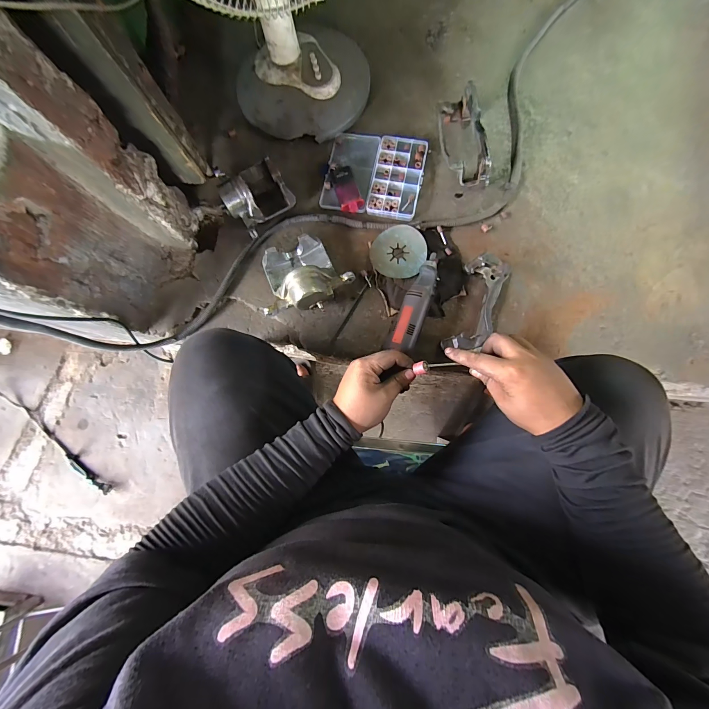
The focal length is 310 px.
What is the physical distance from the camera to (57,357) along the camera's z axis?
2.817ft

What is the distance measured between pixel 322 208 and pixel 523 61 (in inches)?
21.64

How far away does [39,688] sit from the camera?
0.171 metres

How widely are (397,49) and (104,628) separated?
3.387 feet

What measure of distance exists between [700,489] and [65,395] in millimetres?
1623

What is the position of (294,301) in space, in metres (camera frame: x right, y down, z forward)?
(-0.108, -0.095, 0.556)

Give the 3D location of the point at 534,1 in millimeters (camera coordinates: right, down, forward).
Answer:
(405, -795, 693)

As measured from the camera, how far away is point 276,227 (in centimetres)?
62.6

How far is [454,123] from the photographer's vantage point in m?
0.645

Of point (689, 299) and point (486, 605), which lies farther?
point (689, 299)

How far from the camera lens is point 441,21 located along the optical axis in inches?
27.61

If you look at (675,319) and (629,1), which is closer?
(675,319)

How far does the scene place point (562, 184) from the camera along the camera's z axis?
24.53 inches

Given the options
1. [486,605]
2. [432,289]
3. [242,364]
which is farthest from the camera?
[432,289]

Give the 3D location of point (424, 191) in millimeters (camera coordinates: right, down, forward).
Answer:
(145, -339, 638)

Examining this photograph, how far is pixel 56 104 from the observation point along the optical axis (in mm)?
361

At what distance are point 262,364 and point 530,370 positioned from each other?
295 millimetres

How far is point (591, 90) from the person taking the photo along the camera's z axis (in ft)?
2.152

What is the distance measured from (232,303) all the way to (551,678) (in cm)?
65.5

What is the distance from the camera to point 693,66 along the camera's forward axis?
651 mm

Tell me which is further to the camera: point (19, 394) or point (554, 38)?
point (19, 394)

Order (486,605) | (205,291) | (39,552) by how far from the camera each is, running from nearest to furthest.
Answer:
(486,605) < (205,291) < (39,552)

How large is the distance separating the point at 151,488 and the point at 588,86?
1.393 meters
